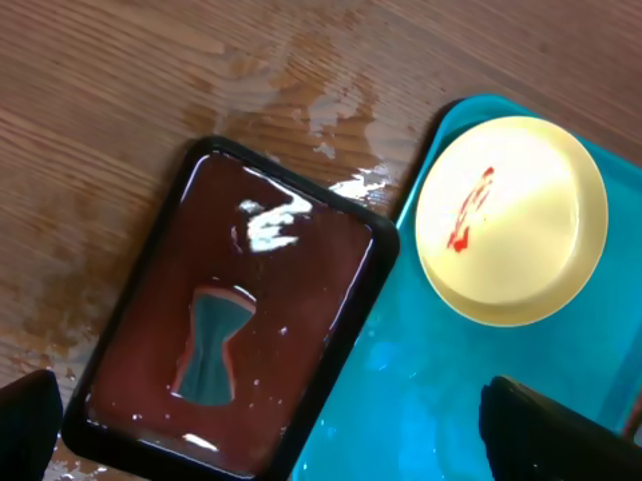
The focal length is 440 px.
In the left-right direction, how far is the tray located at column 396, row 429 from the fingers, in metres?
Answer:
Maybe 0.118 meters right.
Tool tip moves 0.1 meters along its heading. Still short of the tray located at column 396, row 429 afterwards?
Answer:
yes
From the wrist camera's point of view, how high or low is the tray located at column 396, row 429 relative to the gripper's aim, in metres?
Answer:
Estimate: 0.268 meters down.
